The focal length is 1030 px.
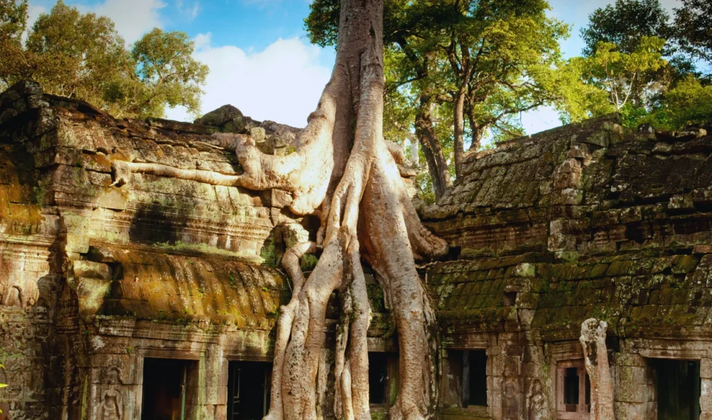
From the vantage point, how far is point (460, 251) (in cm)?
1659

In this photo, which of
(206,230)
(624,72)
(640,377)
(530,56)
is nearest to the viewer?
(640,377)

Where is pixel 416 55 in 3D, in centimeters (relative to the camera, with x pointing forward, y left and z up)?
(2425, -141, 362)

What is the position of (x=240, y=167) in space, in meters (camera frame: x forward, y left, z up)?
(15.75, 1.75, 0.65)

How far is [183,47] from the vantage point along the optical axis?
1070 inches

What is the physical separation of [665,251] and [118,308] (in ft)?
23.0

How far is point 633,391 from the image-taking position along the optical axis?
1255 centimetres

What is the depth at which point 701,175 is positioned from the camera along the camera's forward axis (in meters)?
13.6

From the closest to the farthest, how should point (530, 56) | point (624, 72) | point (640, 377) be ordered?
point (640, 377), point (530, 56), point (624, 72)

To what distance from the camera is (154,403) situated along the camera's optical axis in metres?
14.5

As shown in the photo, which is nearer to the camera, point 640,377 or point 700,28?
point 640,377

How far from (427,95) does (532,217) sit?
10.00 meters

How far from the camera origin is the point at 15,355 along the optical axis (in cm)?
1296

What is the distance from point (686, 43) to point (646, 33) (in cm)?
331

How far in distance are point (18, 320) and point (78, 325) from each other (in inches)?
33.5

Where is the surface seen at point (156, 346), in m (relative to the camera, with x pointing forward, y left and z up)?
(13.03, 2.52, -1.72)

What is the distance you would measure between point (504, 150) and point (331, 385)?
17.2ft

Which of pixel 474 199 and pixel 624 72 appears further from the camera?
pixel 624 72

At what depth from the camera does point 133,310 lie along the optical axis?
12.8 m

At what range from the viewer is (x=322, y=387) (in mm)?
14266

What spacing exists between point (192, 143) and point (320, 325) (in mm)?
3570

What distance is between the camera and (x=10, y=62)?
77.0ft
